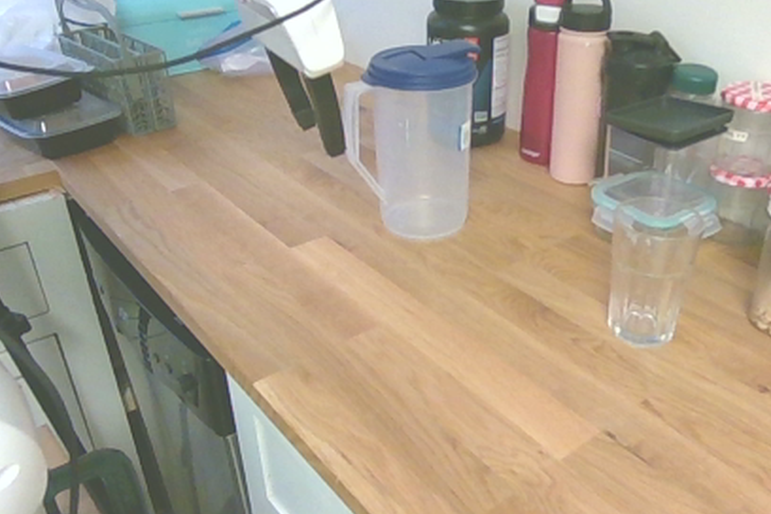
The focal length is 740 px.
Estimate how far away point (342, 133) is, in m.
0.717
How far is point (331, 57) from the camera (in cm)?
62.7
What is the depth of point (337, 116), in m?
0.703
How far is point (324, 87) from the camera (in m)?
0.678
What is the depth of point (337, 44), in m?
0.625
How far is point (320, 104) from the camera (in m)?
0.686
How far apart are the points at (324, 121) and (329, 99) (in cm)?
2.3
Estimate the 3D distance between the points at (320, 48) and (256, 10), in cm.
11.6
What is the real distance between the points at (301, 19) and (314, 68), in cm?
4.1
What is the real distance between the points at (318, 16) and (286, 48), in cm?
5.5
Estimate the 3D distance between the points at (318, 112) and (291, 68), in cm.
9.7
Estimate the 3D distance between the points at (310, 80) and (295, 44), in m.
0.058
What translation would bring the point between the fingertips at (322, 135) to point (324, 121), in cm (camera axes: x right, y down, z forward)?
1.4, -0.3, -6.3
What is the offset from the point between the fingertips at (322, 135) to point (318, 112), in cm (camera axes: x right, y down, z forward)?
1.0, -1.0, -7.2
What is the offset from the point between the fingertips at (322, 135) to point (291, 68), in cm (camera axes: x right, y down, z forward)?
-3.0, -6.7, -0.4
